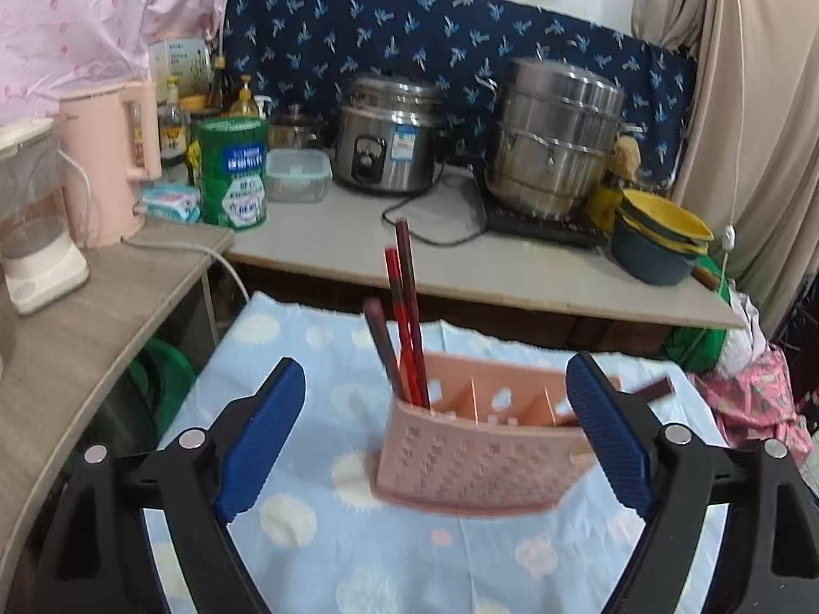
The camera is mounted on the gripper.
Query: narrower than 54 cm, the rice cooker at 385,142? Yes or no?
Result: Yes.
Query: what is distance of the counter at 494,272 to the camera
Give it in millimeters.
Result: Maybe 649 mm.
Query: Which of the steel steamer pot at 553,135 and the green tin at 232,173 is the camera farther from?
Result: The steel steamer pot lies farther out.
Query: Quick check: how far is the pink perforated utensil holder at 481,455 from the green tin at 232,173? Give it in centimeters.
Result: Roughly 54.4 cm in a straight line.
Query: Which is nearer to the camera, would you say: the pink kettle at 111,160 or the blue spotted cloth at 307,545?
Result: The closer one is the blue spotted cloth.
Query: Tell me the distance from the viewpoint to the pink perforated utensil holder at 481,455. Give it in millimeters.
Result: Depth: 239 mm.
